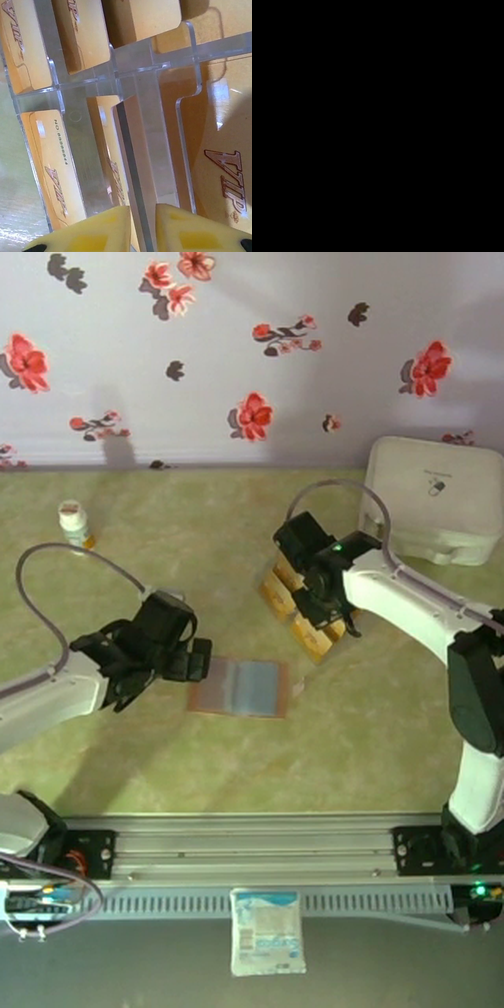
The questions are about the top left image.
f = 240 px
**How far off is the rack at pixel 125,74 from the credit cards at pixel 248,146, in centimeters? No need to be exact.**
Close to 6 cm.

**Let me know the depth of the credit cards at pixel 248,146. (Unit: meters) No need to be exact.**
Approximately 0.09 m.

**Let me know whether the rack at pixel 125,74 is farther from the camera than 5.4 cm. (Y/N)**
Y

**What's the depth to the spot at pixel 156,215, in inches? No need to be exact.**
I'd say 3 in.

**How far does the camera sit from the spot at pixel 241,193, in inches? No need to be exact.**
The camera is 4 in from the spot at pixel 241,193.

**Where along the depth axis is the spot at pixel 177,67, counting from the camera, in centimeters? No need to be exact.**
The spot at pixel 177,67 sits about 10 cm away.

